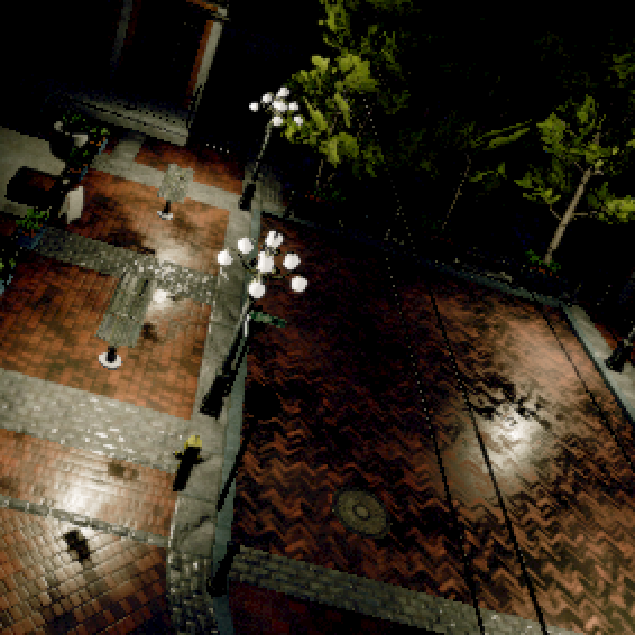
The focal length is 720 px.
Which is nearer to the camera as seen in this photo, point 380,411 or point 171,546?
point 171,546

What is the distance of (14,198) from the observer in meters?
16.1

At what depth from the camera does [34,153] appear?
1852 cm

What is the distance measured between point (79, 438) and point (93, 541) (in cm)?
185

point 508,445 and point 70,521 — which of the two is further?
point 508,445

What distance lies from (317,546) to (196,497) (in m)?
2.02

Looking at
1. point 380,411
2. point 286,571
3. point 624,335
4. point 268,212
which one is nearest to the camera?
point 286,571

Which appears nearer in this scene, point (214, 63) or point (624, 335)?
point (624, 335)

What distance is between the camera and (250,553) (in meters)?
11.1

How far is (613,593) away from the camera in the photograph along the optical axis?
13341mm

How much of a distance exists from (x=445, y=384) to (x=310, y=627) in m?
7.50

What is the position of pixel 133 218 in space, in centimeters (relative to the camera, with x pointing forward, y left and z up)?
(1761, 468, 255)

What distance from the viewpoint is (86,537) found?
33.0 feet

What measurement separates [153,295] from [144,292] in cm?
110

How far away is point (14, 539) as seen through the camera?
31.5 ft

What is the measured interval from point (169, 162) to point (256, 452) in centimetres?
1150

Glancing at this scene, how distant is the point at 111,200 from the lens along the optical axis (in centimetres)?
1795

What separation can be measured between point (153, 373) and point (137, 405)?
93 centimetres

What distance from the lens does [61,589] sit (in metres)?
9.34

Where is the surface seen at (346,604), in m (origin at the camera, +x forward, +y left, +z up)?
(11.00, -0.36, -4.01)

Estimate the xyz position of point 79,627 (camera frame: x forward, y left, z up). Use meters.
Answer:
(9.08, 2.92, -3.67)

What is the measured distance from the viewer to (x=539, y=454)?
52.3ft

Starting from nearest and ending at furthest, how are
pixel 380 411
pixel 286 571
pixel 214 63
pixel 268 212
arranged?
pixel 286 571, pixel 380 411, pixel 268 212, pixel 214 63
